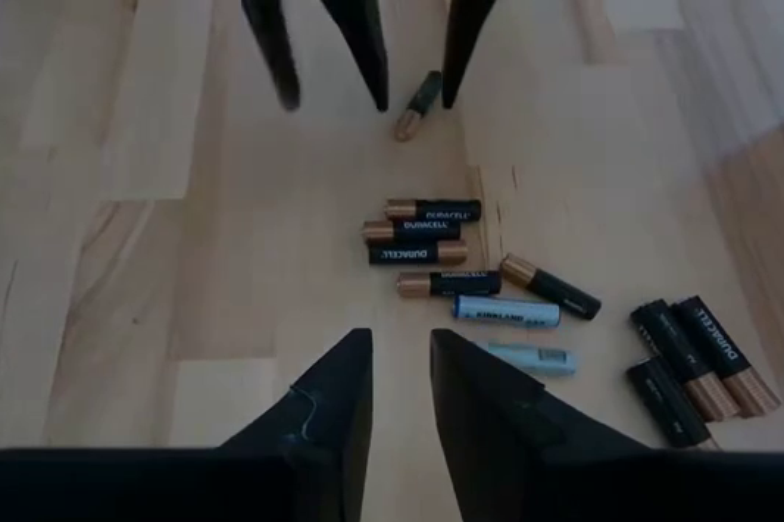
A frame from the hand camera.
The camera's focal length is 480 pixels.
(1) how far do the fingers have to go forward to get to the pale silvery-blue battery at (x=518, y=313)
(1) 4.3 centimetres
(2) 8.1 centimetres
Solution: (2) 8.1 centimetres
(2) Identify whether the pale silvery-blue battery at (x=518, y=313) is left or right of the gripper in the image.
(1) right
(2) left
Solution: (1) right
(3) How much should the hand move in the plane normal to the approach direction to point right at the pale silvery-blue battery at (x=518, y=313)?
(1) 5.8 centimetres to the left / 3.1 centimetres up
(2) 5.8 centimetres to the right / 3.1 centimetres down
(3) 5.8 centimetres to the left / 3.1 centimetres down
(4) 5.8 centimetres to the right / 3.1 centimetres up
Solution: (2) 5.8 centimetres to the right / 3.1 centimetres down
